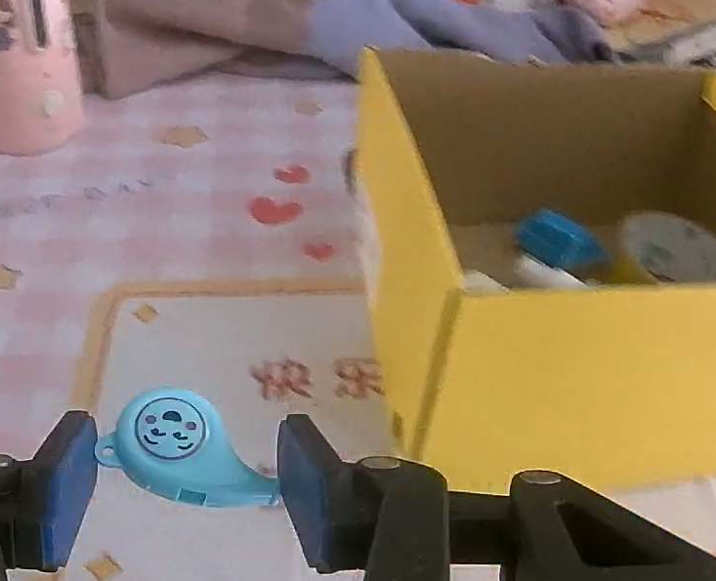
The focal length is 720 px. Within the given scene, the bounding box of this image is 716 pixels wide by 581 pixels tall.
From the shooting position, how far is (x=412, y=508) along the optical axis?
8.6cm

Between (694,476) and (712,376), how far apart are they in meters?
0.074

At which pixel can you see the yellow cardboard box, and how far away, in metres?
[638,370], 0.257 metres

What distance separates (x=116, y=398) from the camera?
1.089ft

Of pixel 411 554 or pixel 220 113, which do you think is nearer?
pixel 411 554

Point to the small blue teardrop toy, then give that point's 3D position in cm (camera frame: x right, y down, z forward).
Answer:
(184, 455), at (-3.1, 3.1, 12.9)

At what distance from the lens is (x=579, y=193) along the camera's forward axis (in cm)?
46.1

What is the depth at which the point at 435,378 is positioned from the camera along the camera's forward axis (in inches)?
9.84

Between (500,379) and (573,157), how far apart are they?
241 mm

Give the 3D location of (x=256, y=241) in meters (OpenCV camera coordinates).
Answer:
(-0.062, -0.030, 0.440)

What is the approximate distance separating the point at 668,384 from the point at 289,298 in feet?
0.698

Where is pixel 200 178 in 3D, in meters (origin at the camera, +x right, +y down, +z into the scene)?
(-0.108, -0.078, 0.495)

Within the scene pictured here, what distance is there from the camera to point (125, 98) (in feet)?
1.937

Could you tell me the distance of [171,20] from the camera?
60.6cm

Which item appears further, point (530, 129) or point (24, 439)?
point (530, 129)

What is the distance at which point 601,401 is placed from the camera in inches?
10.48

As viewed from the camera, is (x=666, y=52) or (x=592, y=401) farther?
(x=666, y=52)

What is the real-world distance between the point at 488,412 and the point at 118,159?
362 millimetres

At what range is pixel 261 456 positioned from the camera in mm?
315
